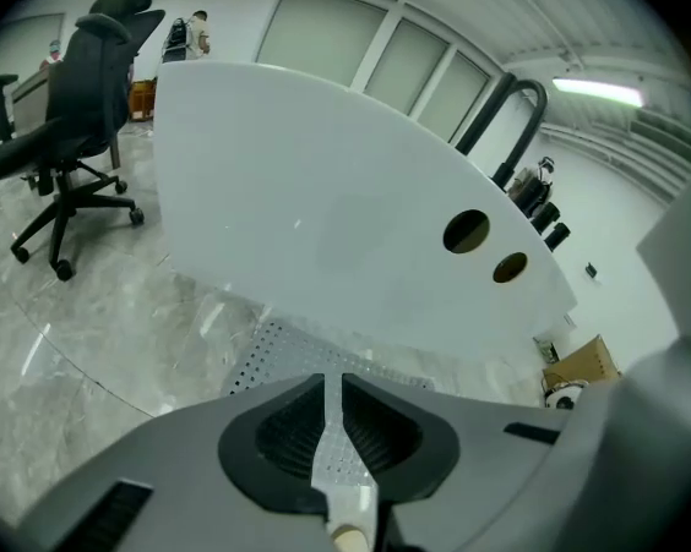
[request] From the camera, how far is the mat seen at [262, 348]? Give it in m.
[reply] The estimated depth of the mat seen at [262, 348] from the camera is 0.454 meters.
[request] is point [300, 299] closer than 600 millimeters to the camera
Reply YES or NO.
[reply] YES
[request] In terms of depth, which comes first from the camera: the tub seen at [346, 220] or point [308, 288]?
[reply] The nearer to the camera, of the tub seen at [346, 220] and point [308, 288], is the tub seen at [346, 220].
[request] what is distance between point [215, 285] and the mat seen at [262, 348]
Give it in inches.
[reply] Going straight from point [215, 285] to the mat seen at [262, 348] covers 9.7 inches.
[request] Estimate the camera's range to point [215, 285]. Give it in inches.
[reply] Point [215, 285] sits 19.3 inches from the camera.
